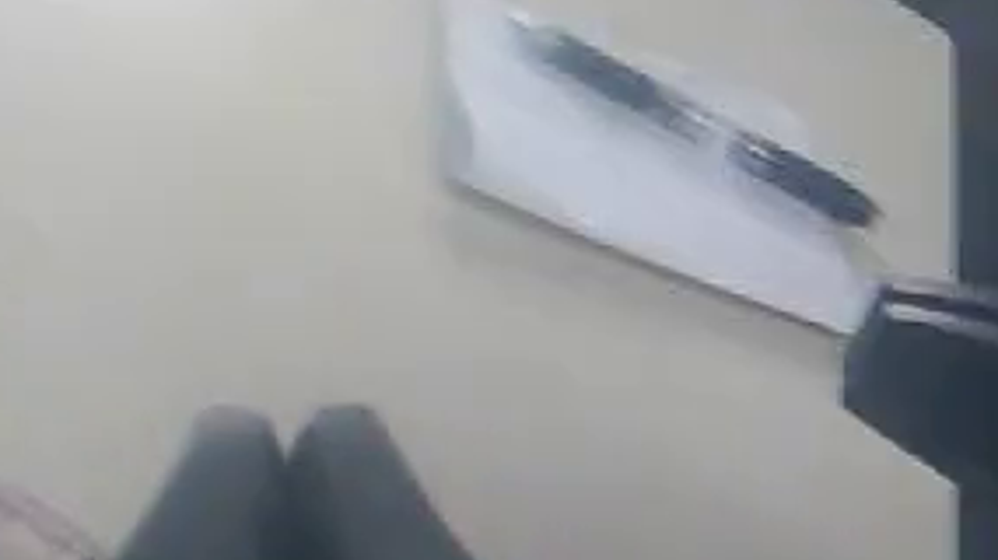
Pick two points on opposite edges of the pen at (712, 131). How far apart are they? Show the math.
Physical size ~ 13.7 cm
Edge pixels: (520, 31), (873, 216)
Apparent size = sqrt((873 - 520)**2 + (216 - 31)**2) = 399 px
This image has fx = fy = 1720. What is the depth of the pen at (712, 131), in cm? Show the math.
Depth = focal length * physical size / apparent size = 1720 * 13.7 / 399 = 59.1 cm
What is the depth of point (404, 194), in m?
0.51
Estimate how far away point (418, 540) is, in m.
0.10
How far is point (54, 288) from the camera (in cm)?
43.2
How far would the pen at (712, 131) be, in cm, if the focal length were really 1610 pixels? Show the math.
Depth = focal length * physical size / apparent size = 1610 * 13.7 / 399 = 55.3 cm
